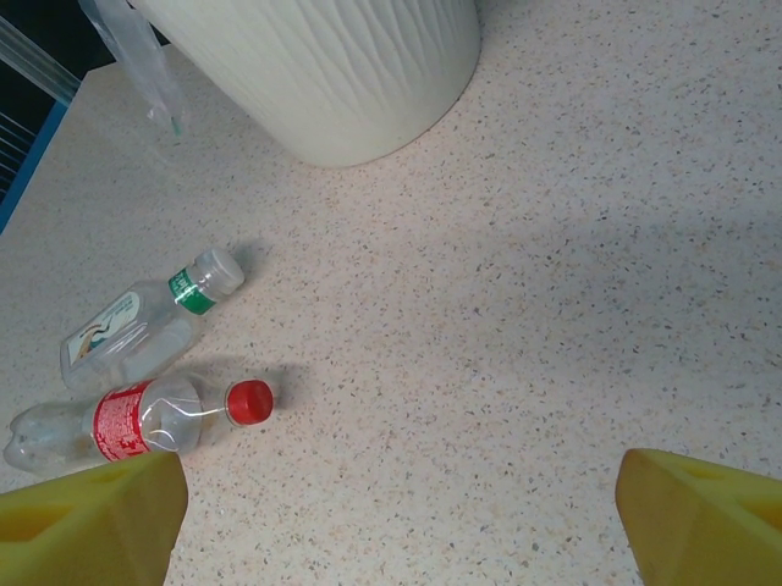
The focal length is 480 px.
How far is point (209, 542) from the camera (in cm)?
33.7
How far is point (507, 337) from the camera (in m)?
0.306
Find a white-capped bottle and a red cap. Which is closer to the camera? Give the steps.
White-capped bottle: pixel (153, 322), depth: about 38.2 cm
Red cap: pixel (251, 399), depth: about 32.2 cm
Compare the depths: 32.2 < 38.2
Answer: red cap
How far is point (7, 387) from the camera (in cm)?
51.7
